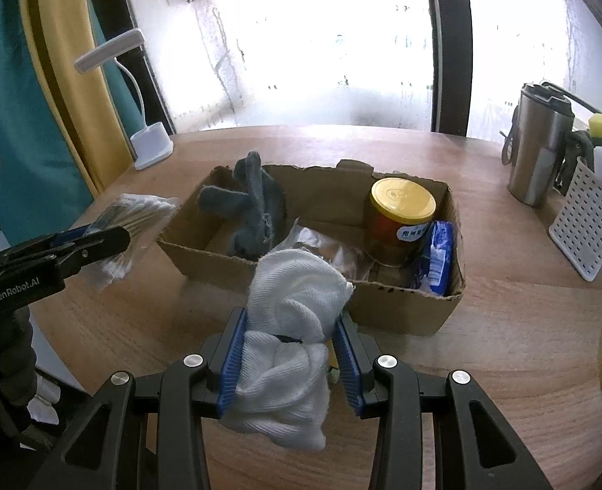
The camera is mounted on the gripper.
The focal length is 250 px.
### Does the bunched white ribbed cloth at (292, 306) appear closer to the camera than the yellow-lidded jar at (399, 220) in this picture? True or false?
true

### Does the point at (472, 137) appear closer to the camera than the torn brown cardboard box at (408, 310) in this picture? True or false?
false

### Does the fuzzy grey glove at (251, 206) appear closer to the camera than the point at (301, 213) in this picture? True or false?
true

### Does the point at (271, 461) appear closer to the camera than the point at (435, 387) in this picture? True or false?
false

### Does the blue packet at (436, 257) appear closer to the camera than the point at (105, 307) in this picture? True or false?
true

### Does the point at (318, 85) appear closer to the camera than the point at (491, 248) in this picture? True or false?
false

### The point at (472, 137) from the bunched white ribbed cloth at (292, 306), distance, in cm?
The distance of the point at (472, 137) from the bunched white ribbed cloth at (292, 306) is about 55.3 centimetres.

